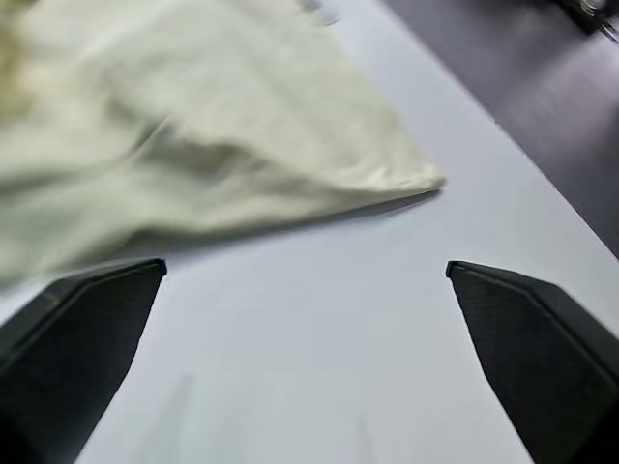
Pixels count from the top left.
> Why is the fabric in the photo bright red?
The fabric isn't bright red; it is a pale, greenish cream colour.
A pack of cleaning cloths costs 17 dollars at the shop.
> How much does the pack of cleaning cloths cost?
17 dollars
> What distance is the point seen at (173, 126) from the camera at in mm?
171
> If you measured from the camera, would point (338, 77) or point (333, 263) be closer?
point (333, 263)
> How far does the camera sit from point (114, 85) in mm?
175
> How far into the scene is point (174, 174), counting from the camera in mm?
167
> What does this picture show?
A pale piece of cloth lies on a white surface, with two dark gripper fingers reaching in from the lower corners.
